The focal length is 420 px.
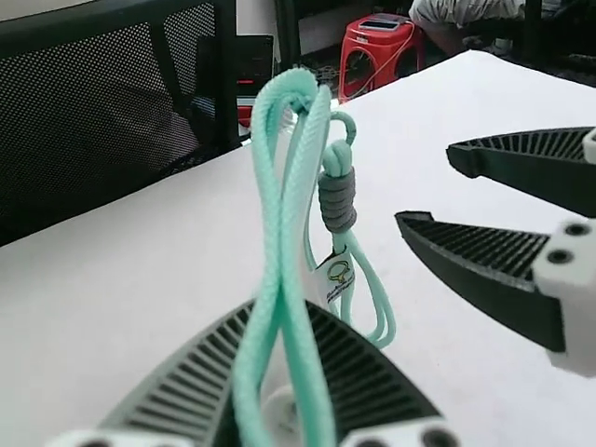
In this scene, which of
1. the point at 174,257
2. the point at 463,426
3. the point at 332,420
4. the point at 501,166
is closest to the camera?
the point at 332,420

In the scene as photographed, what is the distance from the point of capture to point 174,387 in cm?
9.0

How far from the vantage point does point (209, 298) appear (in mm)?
349

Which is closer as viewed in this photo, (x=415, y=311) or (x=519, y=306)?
(x=519, y=306)

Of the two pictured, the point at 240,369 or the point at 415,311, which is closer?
the point at 240,369

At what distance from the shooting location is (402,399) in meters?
0.09

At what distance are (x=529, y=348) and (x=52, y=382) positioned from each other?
34.5cm

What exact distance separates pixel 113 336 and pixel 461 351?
10.37 inches

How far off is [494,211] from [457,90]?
231 millimetres

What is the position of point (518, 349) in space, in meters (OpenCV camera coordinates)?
(0.155, 0.089, 0.298)

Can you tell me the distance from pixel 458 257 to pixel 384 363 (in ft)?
0.16

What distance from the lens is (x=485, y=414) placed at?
26.6 centimetres

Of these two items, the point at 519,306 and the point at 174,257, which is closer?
the point at 519,306

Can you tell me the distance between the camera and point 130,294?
0.36 meters

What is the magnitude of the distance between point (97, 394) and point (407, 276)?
0.25m

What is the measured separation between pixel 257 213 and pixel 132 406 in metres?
0.34

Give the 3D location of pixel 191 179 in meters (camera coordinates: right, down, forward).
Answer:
(-0.120, -0.049, 0.470)

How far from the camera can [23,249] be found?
0.42 metres

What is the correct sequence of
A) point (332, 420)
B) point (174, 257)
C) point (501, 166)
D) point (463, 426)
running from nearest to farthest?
point (332, 420), point (501, 166), point (463, 426), point (174, 257)

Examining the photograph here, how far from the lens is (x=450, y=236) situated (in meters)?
0.14

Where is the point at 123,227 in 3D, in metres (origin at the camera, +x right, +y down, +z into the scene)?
(-0.176, 0.005, 0.424)

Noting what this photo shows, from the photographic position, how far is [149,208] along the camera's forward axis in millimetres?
442

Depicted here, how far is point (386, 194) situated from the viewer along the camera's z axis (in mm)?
421
